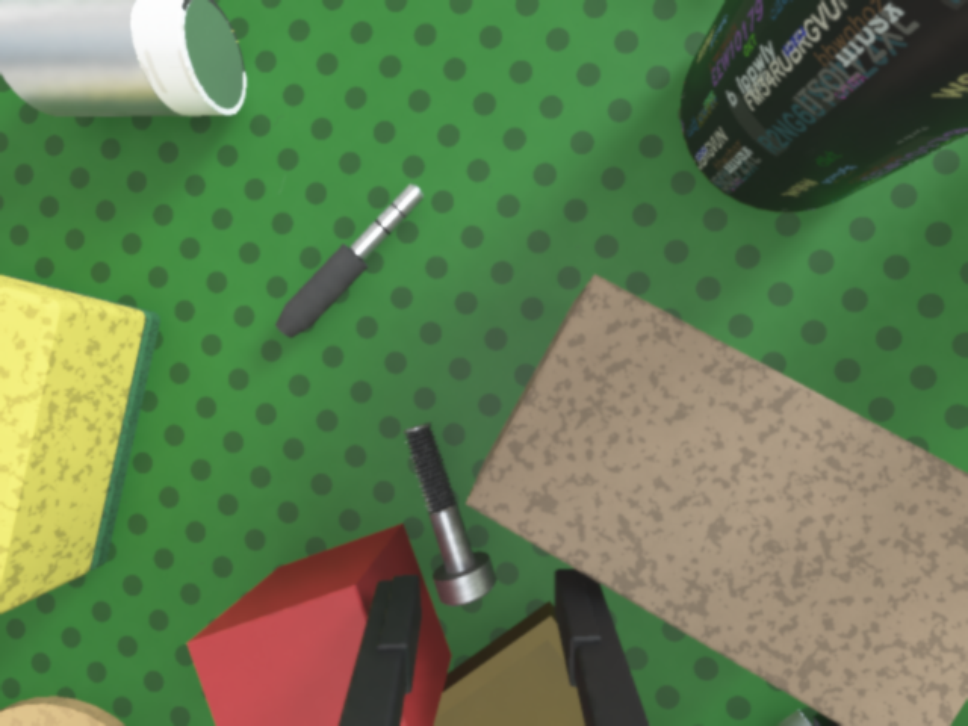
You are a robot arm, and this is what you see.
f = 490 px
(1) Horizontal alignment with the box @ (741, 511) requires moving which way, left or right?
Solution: right
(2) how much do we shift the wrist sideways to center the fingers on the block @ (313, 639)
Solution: left: 43 millimeters
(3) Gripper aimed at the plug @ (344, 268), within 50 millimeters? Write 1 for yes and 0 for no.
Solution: 0
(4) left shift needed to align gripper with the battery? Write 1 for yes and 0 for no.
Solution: 1
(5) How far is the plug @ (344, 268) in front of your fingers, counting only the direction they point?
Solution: around 60 millimeters
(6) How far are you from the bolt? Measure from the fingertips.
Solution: around 32 millimeters
